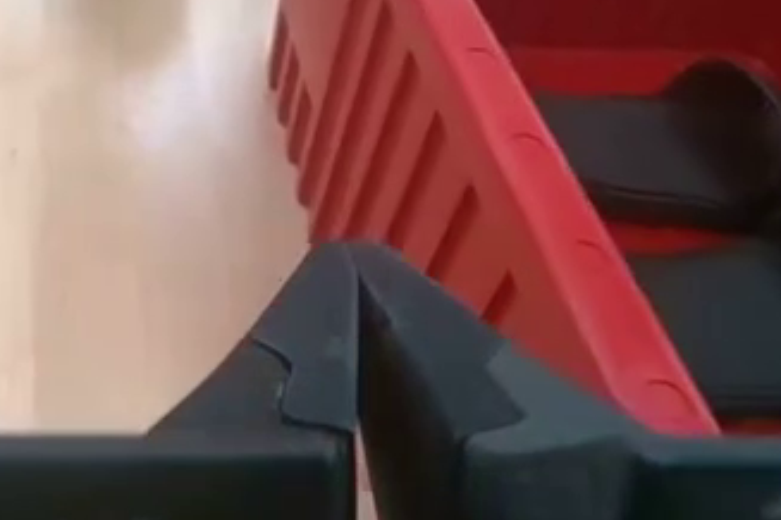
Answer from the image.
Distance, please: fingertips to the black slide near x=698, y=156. 16.5 in.
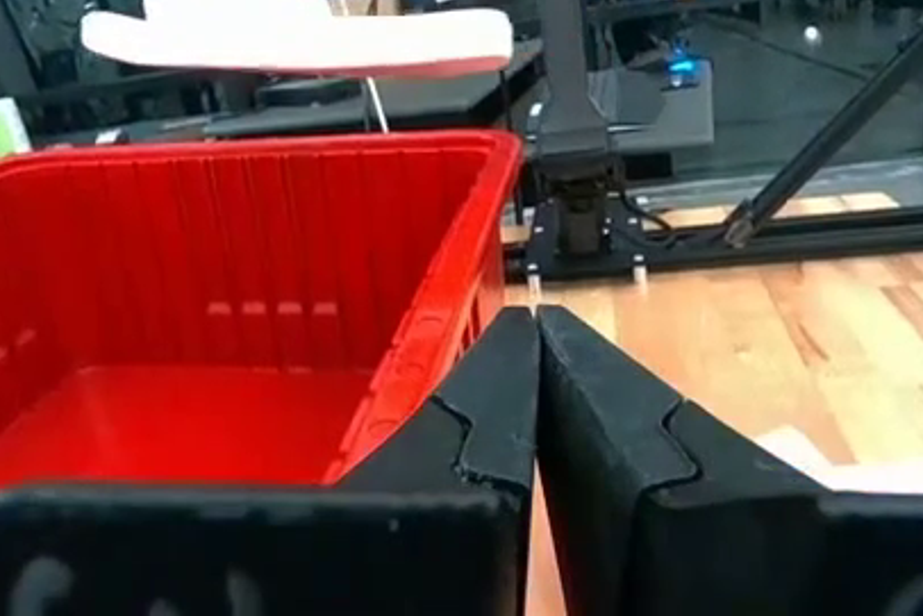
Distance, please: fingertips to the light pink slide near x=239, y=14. 14.7 in.
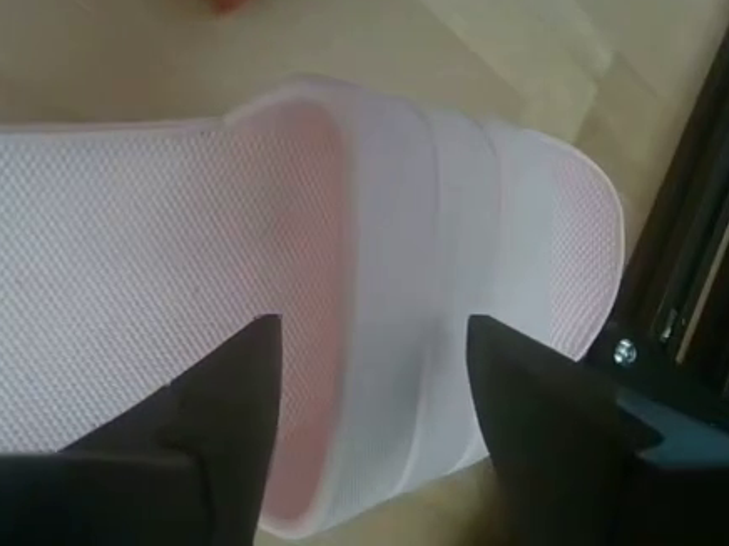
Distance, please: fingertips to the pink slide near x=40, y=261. 3.4 in.
